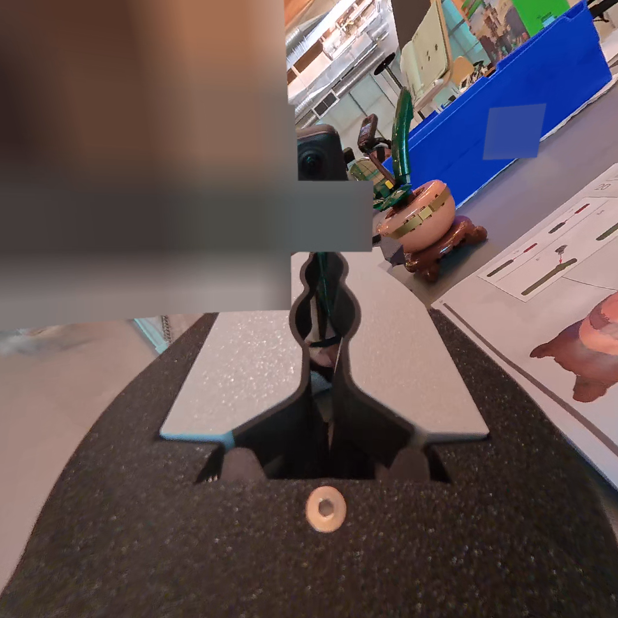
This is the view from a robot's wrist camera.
> Estimate the camera's range to the point at x=100, y=467. I need it in mm.
63
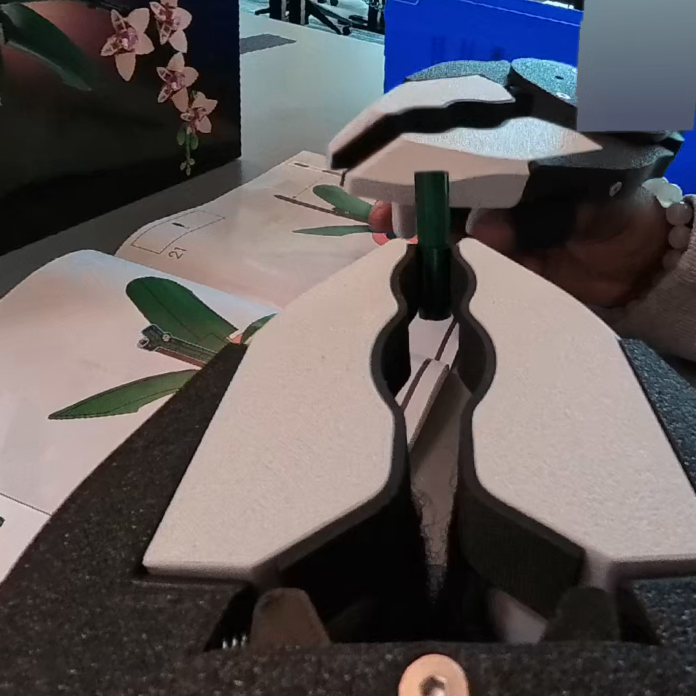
> Estimate the camera's range to the point at x=507, y=104. I need it in mm.
196
